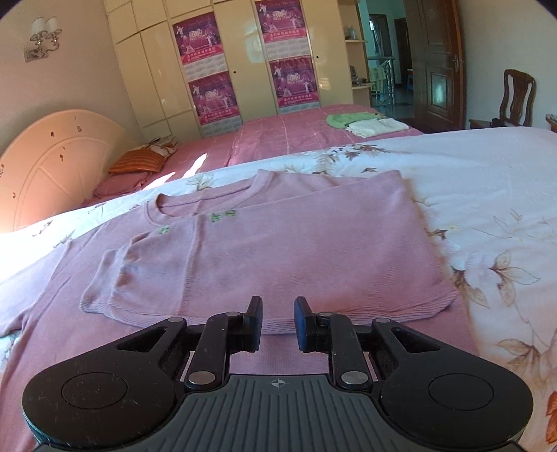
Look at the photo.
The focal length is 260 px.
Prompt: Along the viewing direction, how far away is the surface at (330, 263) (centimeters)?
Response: 22.1

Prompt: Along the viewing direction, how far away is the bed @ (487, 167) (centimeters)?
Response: 28.6

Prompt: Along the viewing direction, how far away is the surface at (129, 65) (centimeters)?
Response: 166.8

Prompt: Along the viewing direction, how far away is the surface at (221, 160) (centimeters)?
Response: 133.9

